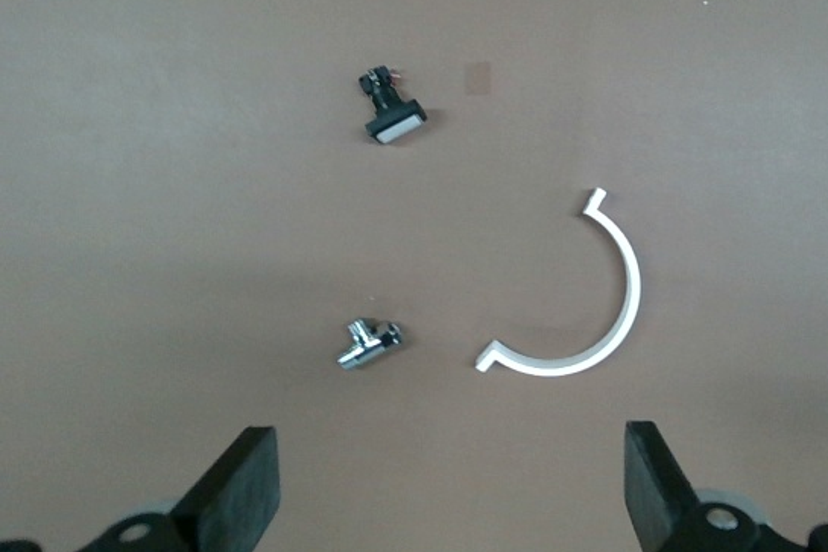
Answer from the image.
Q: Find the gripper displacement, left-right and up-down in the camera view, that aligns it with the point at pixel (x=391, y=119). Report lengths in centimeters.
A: left by 7.7 cm, up by 11.4 cm
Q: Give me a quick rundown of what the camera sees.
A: A plain brownish-grey surface with three separate items on it: a white curved piece with bent ends, a shiny T-shaped fitting, and a small black part with a pale flat end. Two dark gripper fingers show at the bottom corners.
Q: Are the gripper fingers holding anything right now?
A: No, they're empty.
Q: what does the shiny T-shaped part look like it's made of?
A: It looks like chromed or polished metal.
